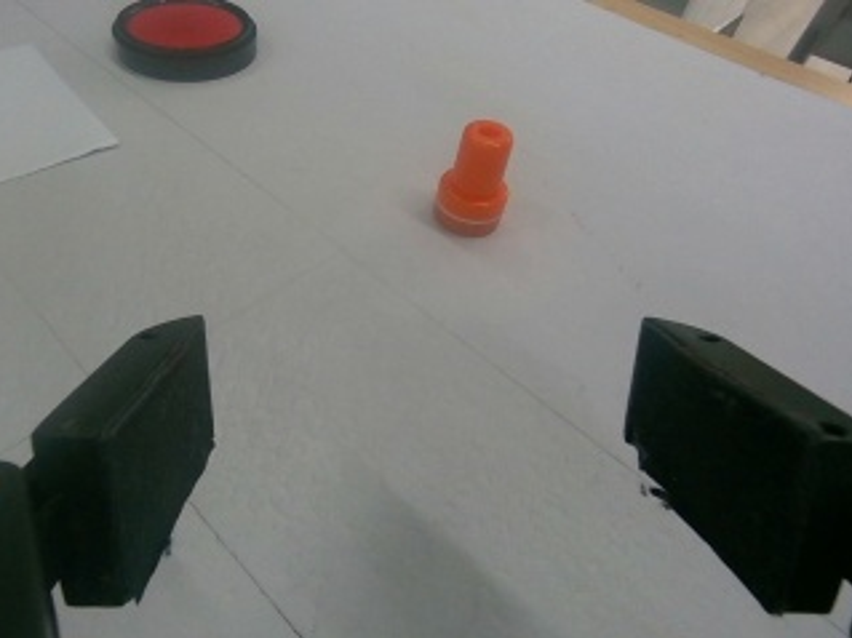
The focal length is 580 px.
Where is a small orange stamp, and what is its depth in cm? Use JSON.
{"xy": [476, 177], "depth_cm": 20.5}
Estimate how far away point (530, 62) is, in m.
0.322
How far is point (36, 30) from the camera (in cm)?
29.5
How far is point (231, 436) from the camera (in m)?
0.158
